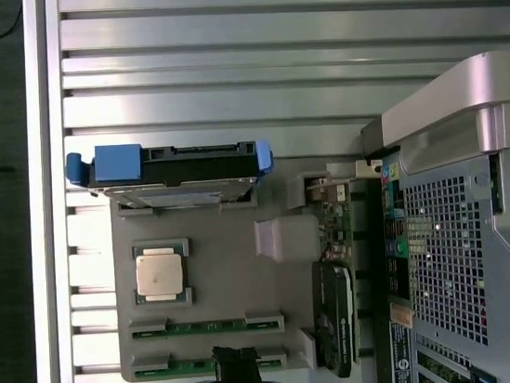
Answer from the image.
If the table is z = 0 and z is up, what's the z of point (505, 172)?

Its height is 0.148 meters.

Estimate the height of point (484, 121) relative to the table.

Its height is 0.154 meters.

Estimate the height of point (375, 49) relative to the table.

Its height is 0.000 meters.

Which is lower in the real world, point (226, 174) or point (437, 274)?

It's point (437, 274).

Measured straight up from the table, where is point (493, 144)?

It's 0.156 meters up.

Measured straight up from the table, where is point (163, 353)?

It's 0.000 meters up.

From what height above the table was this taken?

It's 0.365 meters up.

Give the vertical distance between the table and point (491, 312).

It's 0.140 meters up.

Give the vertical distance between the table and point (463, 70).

It's 0.154 meters up.

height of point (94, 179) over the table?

Its height is 0.152 meters.

